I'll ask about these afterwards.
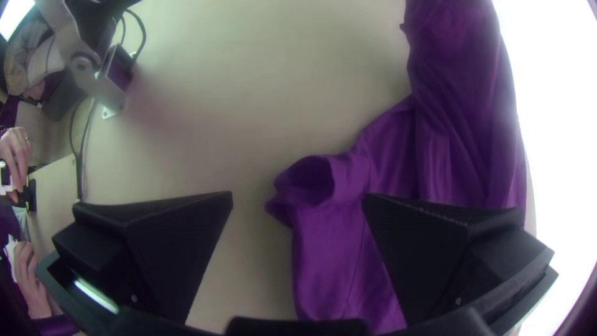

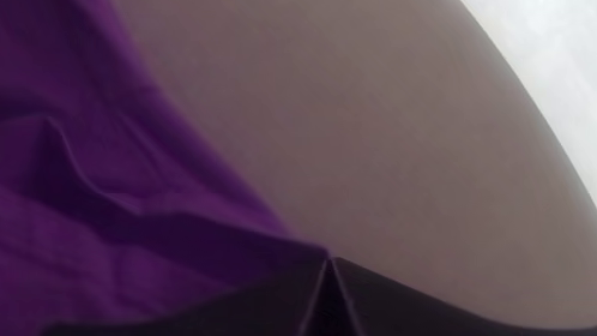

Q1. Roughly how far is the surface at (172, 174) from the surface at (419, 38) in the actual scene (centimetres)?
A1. 13.4 centimeters

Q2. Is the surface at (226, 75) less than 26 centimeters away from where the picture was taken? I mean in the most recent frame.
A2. yes

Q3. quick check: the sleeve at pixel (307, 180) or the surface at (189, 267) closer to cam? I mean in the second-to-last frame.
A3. the surface at (189, 267)

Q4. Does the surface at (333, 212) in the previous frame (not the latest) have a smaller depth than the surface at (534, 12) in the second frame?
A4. yes

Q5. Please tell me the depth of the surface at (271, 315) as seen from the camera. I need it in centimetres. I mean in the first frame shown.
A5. 16.5 centimeters

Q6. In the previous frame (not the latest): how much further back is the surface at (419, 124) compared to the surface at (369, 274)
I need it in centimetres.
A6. 3.3 centimeters

